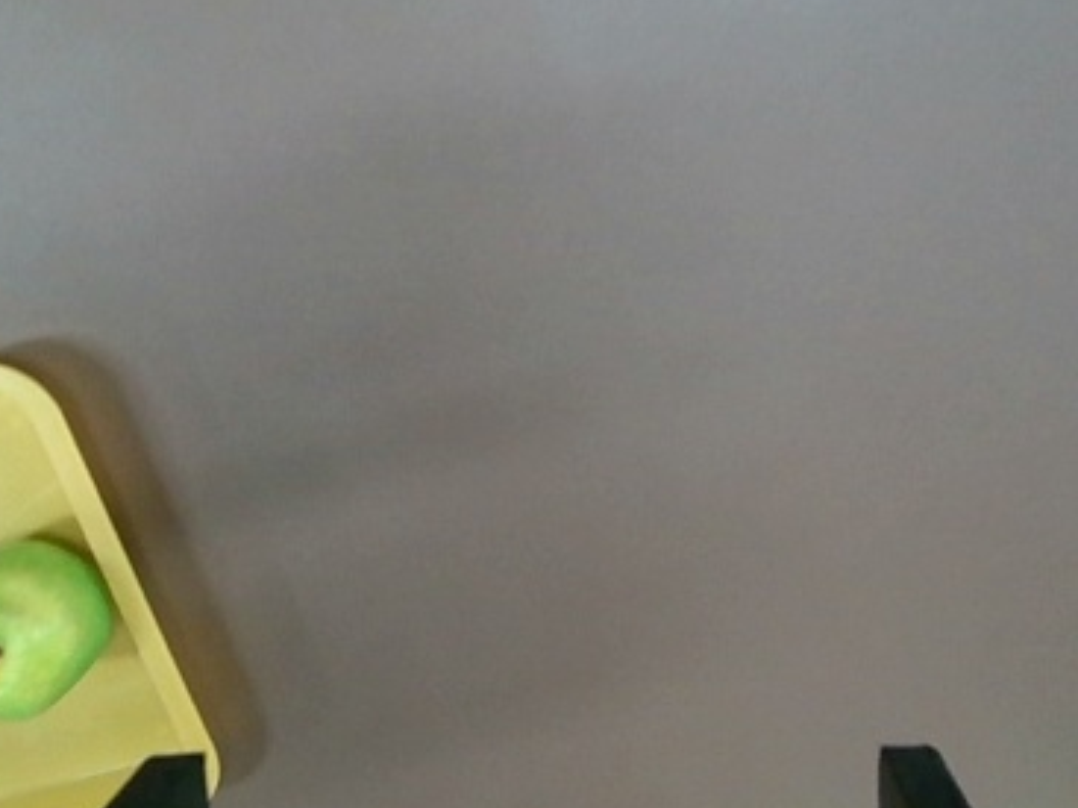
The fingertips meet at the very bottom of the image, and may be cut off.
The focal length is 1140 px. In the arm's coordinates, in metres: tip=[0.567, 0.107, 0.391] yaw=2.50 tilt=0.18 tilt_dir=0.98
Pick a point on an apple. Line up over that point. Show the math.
Apple: at (13, 627)
Going straight down, the gripper lands at: (580, 241)
Gap right in the image ≈ -0.261 m
Gap up in the image ≈ -0.159 m
Image right, in the arm's axes = (cos(yaw), sin(yaw)) = (cos(2.50), sin(2.50)) = (-0.801, 0.598)
Image up, in the arm's axes = (-sin(yaw), cos(yaw)) = (-0.598, -0.801)
Move = gap right * image right + gap up * image up = -0.261 * (-0.801, 0.598) + (-0.159) * (-0.598, -0.801) = (0.304, -0.029) m
Target = tip + move = (0.567, 0.107) + (0.304, -0.029) = (0.871, 0.078) m
Length of the move = sqrt(0.304^2 + (-0.029)^2) = 0.305 m
Lined up already (within 0.02 m)? 0.305 >= 0.02, so no
